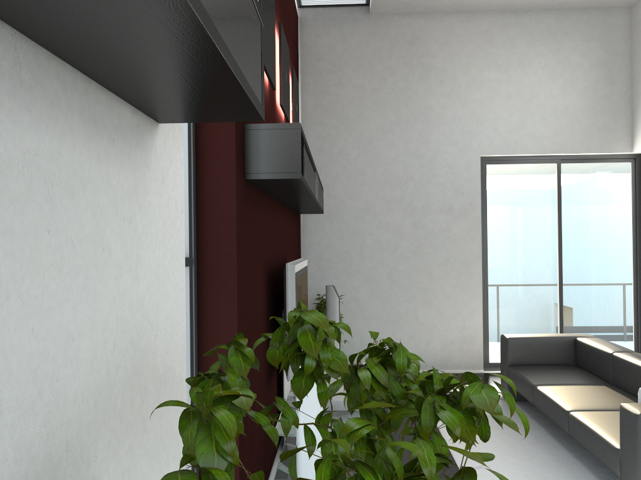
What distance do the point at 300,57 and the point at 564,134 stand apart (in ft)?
11.2

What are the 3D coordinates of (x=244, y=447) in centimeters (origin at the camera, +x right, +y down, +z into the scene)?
(-39, 108, 288)

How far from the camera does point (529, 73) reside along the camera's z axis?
6885 mm

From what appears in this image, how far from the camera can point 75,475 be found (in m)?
1.07

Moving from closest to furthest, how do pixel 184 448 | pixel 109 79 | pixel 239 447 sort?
pixel 184 448, pixel 109 79, pixel 239 447

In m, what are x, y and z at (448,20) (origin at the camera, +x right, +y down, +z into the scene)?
(1.60, -2.75, 6.93)

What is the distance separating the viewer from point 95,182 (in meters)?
1.18

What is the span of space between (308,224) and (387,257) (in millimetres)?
1076

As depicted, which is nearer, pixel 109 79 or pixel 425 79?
pixel 109 79

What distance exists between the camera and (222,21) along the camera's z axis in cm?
104

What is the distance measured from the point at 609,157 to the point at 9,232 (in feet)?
24.3

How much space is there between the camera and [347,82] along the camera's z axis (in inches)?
275

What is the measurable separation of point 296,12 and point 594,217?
4.49m

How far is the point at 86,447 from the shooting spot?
112cm

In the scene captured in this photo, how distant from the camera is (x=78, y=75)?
111cm

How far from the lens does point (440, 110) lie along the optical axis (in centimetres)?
692

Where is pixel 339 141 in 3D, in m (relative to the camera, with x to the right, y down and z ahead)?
(0.24, -1.24, 6.97)

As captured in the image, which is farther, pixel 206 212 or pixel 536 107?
pixel 536 107

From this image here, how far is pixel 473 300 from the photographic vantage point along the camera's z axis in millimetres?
6894

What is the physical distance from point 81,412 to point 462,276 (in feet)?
20.4

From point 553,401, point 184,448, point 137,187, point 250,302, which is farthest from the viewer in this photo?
point 553,401

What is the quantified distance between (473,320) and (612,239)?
79.7 inches

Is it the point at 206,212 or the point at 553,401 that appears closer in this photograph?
the point at 206,212
